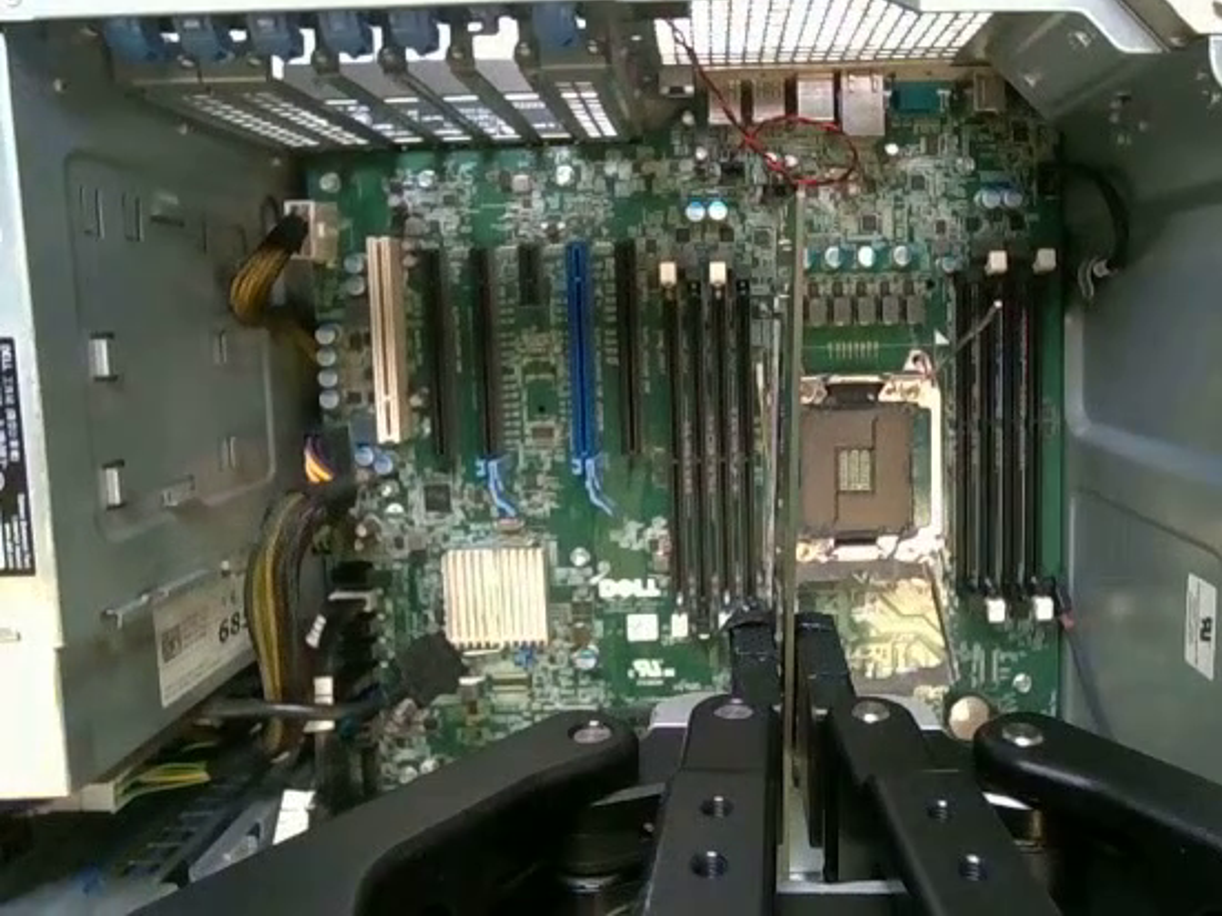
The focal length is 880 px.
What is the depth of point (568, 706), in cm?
39.4
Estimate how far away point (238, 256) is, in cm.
33.0
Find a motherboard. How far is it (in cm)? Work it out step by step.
Pixel: (559, 322)
Opposite edges: (356, 467), (1059, 388)
Span in pixels = √((1059 - 356)² + (467 - 388)²) = 707 px
Physical span ≈ 30.4 cm
Distance from the camera = focal length · physical span / span in pixels = 880 · 30.4 / 707 = 37.8 cm
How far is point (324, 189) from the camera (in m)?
0.369
